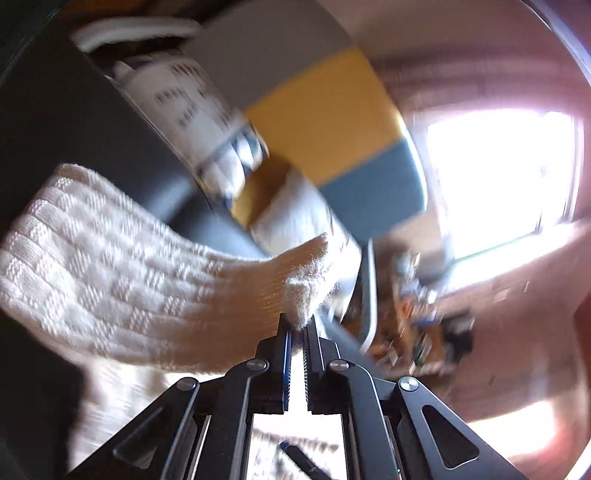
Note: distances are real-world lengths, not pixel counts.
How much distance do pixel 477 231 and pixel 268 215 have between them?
1.383 meters

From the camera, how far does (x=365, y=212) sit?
0.811 metres

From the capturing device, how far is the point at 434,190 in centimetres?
98.9

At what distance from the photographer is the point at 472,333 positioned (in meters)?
1.870

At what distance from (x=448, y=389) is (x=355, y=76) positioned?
308.5cm

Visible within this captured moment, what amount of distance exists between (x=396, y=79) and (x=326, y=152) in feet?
1.365

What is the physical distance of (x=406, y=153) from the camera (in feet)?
2.132

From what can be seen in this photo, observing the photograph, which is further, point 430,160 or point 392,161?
point 430,160

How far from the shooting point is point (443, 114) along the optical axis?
58.8 cm

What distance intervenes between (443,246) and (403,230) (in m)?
0.356

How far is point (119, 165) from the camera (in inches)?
6.52

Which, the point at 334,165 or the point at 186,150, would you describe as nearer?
the point at 186,150

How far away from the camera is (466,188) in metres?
0.966

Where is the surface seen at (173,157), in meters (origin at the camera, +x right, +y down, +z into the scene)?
(-0.148, -0.124, 0.229)

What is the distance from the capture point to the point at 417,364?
1525mm

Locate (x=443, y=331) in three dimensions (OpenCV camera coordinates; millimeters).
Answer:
(1598, 789, 1995)

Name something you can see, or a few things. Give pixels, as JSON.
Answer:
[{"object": "bright window", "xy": [499, 177]}]

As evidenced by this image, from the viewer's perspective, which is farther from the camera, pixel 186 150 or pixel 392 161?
pixel 392 161
